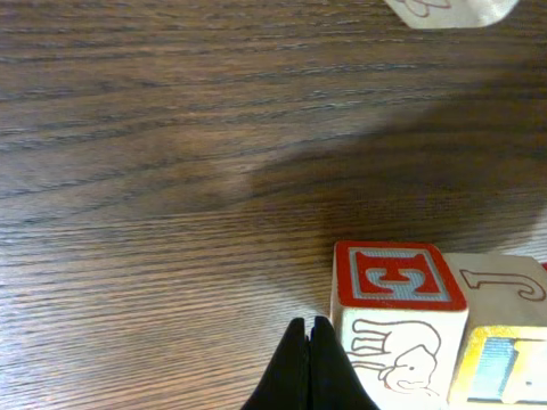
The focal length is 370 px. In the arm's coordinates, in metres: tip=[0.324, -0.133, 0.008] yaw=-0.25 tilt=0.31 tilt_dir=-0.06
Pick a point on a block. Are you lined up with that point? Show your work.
Block: pixel (398, 302)
Going straight down, the gripper lands at: (292, 293)
Gap right in the image: about 0.018 m
Gap up in the image: about 0.016 m, after correcting for the viewing angle (in raw pixels, the point is below the landing spot)
Image right, in the arm's axes = (cos(yaw), sin(yaw)) = (cos(-0.25), sin(-0.25)) = (0.969, -0.247)
Image up, in the arm's axes = (-sin(yaw), cos(yaw)) = (0.247, 0.969)
Move = gap right * image right + gap up * image up = 0.018 * (0.969, -0.247) + 0.016 * (0.247, 0.969) = (0.021, 0.011) m
New position = tip + move = (0.324, -0.133) + (0.021, 0.011) = (0.345, -0.122) m
Distance to move = sqrt(0.021^2 + 0.011^2) = 0.024 m
Lined up (within 0.02 m)? 0.024 >= 0.02, so no
